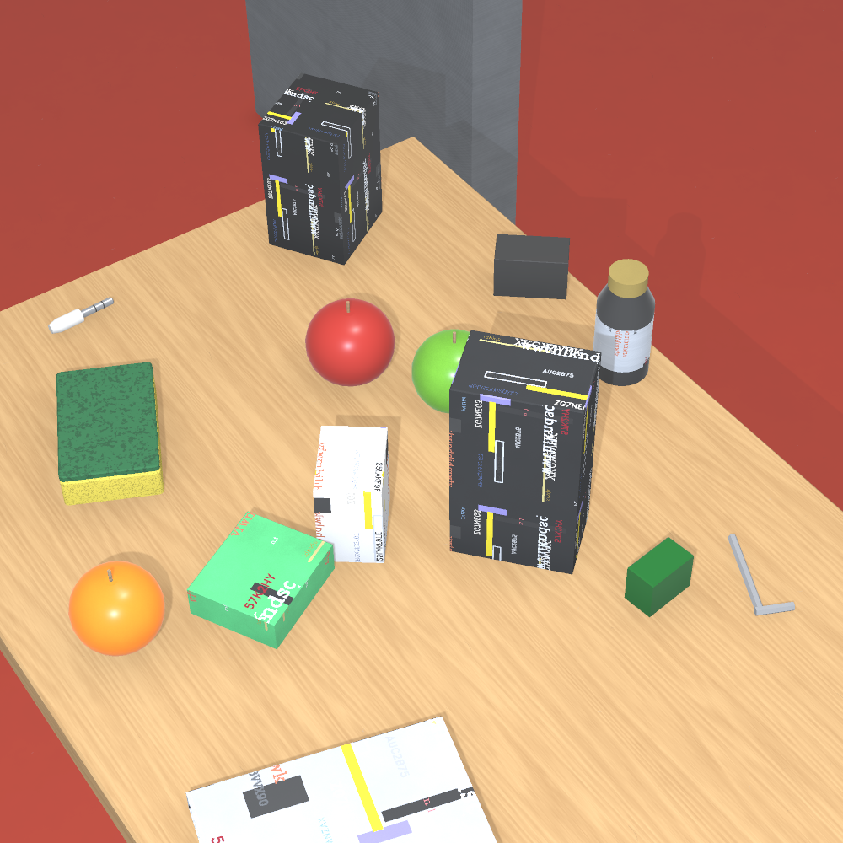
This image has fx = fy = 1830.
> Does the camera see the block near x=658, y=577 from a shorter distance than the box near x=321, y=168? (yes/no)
yes
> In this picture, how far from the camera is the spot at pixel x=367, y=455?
128 centimetres
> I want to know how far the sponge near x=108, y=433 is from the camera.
136 centimetres
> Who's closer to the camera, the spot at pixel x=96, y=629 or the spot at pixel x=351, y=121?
the spot at pixel x=96, y=629
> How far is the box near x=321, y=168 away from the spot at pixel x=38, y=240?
162 centimetres
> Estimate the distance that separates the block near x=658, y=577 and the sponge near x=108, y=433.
42 centimetres
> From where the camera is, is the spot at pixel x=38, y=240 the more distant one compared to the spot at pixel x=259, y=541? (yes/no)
yes
